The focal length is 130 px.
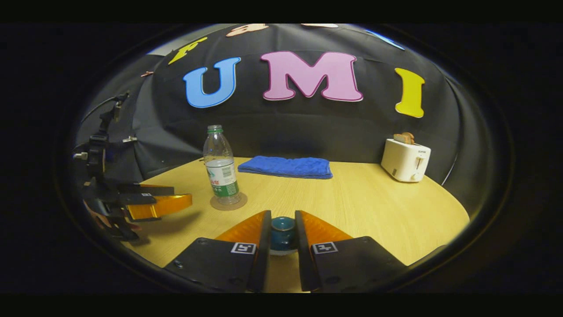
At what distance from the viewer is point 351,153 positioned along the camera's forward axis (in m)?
0.531

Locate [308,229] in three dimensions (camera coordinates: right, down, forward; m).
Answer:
(0.023, 0.059, 0.102)

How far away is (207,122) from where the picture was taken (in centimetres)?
55.7

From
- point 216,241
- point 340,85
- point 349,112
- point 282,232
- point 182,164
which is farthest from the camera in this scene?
point 182,164

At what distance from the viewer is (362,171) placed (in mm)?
461

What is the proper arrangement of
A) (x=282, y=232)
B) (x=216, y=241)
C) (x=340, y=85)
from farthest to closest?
1. (x=340, y=85)
2. (x=282, y=232)
3. (x=216, y=241)

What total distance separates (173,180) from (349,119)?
777 millimetres

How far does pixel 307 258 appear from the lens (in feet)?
0.204

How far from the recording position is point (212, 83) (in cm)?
41.3

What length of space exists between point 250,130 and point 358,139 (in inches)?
18.69

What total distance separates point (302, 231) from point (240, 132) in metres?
0.575

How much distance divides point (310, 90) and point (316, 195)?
1.344ft

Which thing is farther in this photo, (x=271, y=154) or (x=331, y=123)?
(x=271, y=154)

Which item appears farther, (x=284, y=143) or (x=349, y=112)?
(x=284, y=143)

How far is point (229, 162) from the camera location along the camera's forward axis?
0.851 ft

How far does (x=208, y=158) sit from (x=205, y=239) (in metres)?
0.208

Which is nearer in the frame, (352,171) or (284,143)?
(352,171)

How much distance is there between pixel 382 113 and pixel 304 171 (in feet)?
1.468

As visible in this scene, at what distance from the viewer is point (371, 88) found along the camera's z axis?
316 mm

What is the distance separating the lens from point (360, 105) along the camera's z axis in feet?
1.267

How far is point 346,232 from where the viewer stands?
0.652 feet

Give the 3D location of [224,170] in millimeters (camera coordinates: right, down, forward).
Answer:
(-116, 2, 254)

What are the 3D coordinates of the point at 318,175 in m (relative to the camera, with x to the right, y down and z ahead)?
(0.121, 0.022, 0.433)
